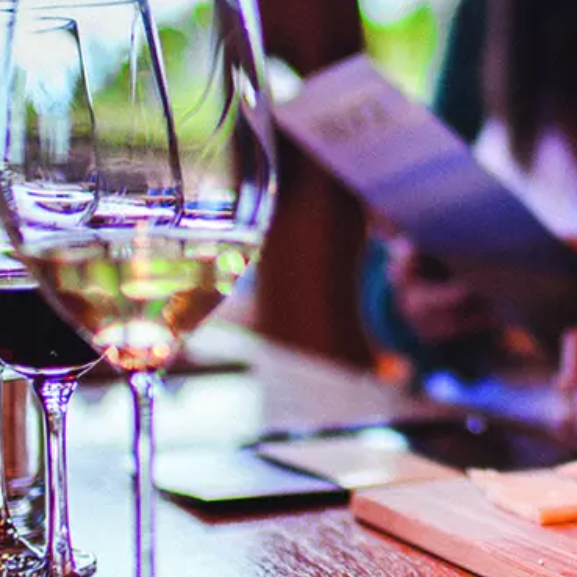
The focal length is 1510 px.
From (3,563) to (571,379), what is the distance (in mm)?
699

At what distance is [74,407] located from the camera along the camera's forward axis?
129cm

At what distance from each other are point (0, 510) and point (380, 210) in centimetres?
62

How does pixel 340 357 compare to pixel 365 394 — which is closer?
pixel 365 394

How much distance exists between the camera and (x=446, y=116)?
239 centimetres

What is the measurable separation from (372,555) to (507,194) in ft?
1.53

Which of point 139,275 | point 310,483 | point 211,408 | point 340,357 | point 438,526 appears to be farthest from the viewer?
point 340,357

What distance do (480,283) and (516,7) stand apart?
0.91 m

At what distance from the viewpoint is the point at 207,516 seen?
0.86 m

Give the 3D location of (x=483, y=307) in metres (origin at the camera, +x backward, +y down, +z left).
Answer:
(-1.67, 0.02, -0.22)

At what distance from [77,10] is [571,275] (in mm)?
773

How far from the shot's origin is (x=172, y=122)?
0.59 m

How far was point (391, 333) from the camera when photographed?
210cm

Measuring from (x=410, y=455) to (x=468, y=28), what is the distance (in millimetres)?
1494

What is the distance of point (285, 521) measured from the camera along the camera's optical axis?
84 cm

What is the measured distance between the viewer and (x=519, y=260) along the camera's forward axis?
1.26m

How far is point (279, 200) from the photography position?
10.2 ft

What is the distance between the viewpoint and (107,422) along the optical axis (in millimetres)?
1208

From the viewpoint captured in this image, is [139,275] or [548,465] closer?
[139,275]

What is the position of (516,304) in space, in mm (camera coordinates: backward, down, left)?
(-1372, 14, -208)

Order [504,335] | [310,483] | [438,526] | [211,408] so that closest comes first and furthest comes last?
[438,526] < [310,483] < [211,408] < [504,335]

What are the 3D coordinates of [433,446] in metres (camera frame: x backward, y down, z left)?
(-1.06, 0.11, -0.10)
